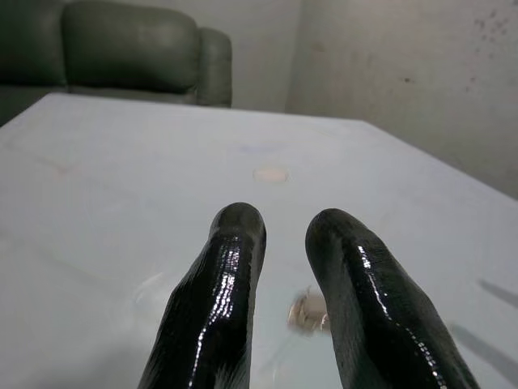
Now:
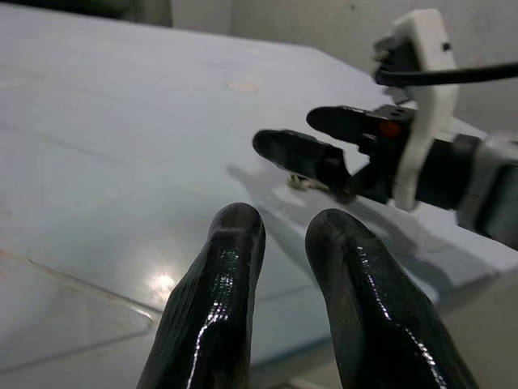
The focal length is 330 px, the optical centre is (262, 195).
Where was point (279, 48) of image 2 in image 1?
[330, 126]
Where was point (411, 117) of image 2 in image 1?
moved
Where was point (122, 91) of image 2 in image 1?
[161, 188]
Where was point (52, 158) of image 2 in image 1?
[70, 278]
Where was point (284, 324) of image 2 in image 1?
out of view
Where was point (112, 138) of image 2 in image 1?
[136, 250]
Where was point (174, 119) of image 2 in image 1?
[205, 223]
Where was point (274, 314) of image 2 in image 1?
out of view
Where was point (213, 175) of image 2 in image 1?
hidden
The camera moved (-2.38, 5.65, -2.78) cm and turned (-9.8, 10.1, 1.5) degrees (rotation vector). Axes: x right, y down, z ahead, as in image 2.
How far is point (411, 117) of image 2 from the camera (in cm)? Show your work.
In image 1: it moved, so can't triangulate
Depth: about 20.7 cm
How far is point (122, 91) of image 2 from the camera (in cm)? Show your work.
In image 1: (161, 188)
Lens distortion: small
With the camera's turn undone = (161, 188) rotated by (9.8, -10.1, -1.5) degrees = (89, 132)
Disparity in y = 132 - 91 = 41 px
Pixels from centre = 132 - 195 = -63 px
Depth = (focal length * move down - pixels from centre * move ahead) / disparity = (330 * 5.65 - (-63) * (-2.78)) / 41 = (1864.5 - 175.14) / 41 = 1689.36 / 41 = 41.2 cm
